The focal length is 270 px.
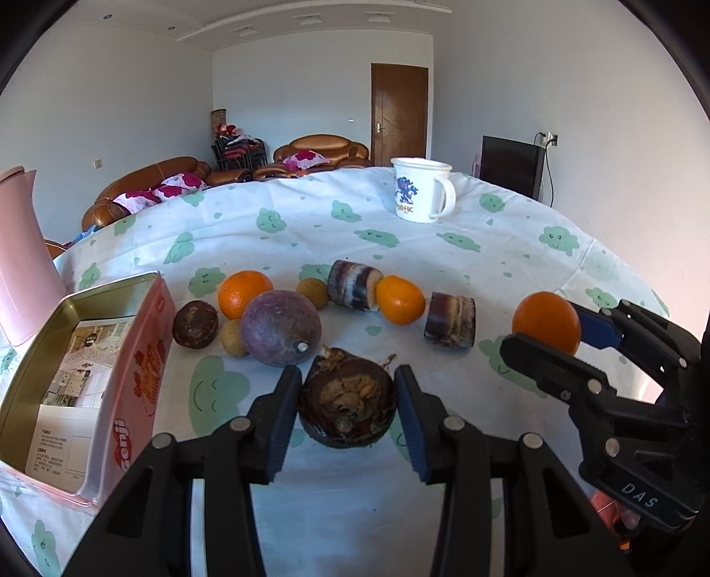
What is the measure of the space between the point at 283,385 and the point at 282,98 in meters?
4.556

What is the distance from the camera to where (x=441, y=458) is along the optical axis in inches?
2.57

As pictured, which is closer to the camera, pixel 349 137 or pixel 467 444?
pixel 467 444

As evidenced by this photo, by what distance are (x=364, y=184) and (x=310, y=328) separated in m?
0.378

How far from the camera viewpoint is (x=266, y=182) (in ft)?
1.361

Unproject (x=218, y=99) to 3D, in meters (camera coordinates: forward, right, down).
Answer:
(3.136, -2.125, -3.353)

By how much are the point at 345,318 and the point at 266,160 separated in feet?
14.441

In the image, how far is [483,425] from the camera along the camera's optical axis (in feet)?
0.441

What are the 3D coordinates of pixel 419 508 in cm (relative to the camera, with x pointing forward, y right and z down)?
(9.9, 3.4, 9.8)

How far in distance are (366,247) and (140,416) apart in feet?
0.925

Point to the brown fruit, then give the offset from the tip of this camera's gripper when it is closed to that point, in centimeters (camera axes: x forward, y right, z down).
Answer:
[349, 406], offset (-3.3, 0.1, 0.4)

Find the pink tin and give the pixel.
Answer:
(111,391)

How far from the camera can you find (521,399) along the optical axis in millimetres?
145

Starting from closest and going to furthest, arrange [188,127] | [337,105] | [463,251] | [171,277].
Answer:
[171,277], [463,251], [188,127], [337,105]

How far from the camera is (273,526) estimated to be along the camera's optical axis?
0.092 metres

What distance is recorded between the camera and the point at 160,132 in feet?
7.417

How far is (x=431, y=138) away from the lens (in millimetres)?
3553

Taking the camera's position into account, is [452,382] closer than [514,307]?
Yes

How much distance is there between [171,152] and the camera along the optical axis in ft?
8.458
